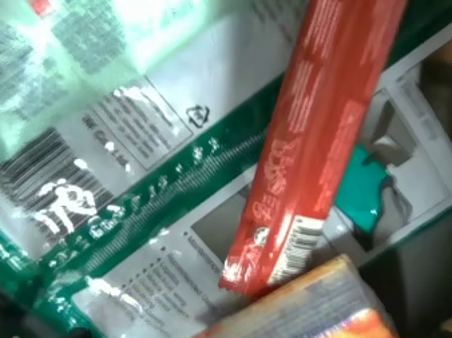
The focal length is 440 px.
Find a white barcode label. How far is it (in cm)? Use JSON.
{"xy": [304, 233], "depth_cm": 15.7}
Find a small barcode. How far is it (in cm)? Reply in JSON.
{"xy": [46, 181], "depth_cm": 15.9}
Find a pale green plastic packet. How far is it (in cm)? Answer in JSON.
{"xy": [63, 26], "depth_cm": 12.9}
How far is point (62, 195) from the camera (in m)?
0.16
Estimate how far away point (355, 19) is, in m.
0.13
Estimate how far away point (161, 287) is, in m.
0.17
